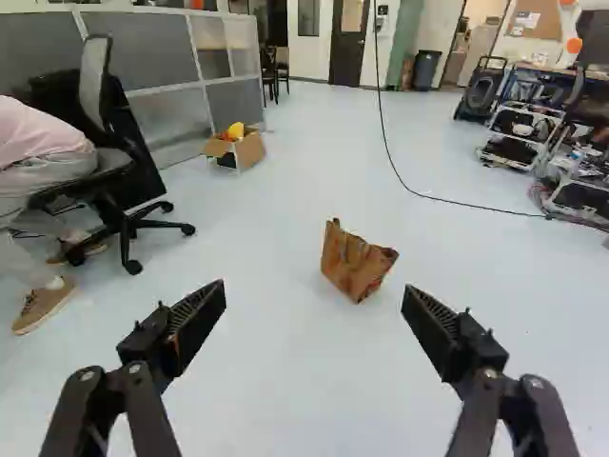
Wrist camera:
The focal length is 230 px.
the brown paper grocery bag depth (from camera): 1053 millimeters
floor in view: 1
